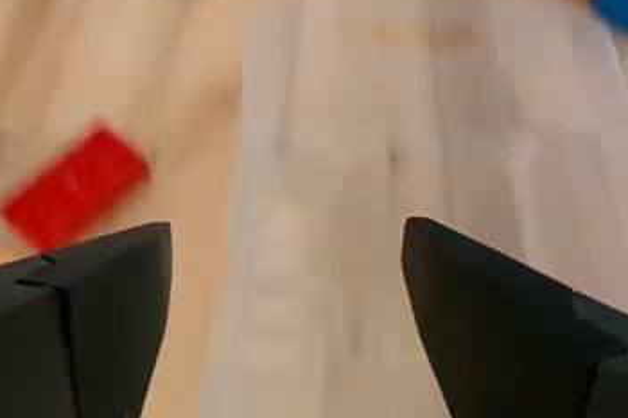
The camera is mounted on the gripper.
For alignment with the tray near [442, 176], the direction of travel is right.
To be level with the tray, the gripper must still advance 16.1 cm.
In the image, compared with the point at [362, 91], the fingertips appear lower.
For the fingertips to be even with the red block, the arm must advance 14.5 cm.
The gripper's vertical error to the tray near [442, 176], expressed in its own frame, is 5.4 cm down.
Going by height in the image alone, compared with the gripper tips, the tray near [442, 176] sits higher.
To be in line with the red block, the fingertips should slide 8.2 cm to the left.
